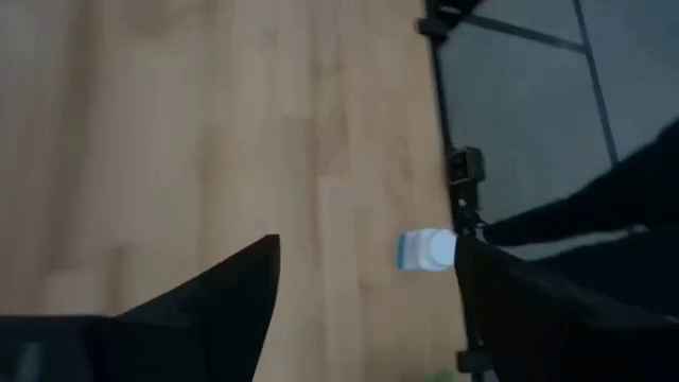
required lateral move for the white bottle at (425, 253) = right
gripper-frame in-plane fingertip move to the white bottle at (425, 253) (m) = 0.08 to the right / 0.14 down
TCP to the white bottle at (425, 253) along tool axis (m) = 0.25
